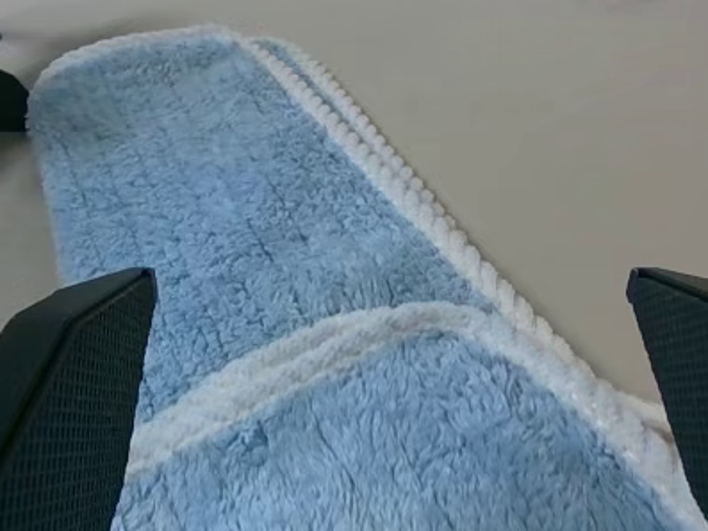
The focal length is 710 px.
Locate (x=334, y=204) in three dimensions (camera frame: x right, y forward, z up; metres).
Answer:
(-0.006, 0.206, 0.018)

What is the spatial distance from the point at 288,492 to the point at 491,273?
0.235ft

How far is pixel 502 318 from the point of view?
0.537 ft

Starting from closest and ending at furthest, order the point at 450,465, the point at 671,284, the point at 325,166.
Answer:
the point at 671,284 < the point at 450,465 < the point at 325,166

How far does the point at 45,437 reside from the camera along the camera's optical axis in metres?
0.065

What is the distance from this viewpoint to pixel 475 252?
0.183 meters

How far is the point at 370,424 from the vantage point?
148mm

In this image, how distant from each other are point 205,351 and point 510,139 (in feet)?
0.357

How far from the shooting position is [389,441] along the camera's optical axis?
0.146m

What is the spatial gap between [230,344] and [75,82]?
0.149 meters

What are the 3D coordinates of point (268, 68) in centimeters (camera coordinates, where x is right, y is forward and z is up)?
(-3.2, 25.9, 7.4)

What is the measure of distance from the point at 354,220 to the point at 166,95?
10.2 cm

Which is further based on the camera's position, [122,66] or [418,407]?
[122,66]

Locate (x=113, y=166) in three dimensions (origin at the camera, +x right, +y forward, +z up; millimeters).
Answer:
(-82, 235, 34)

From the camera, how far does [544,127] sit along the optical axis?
0.212 metres

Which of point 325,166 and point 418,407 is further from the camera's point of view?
point 325,166

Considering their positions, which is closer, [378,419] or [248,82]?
[378,419]

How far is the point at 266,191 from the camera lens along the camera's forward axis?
21.3 centimetres

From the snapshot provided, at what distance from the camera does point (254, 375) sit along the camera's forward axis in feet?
0.525

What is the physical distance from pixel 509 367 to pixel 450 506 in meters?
0.032

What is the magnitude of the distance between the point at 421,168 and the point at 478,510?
0.107m

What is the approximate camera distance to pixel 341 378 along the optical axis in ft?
0.513

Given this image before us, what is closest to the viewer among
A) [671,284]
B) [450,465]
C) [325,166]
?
[671,284]
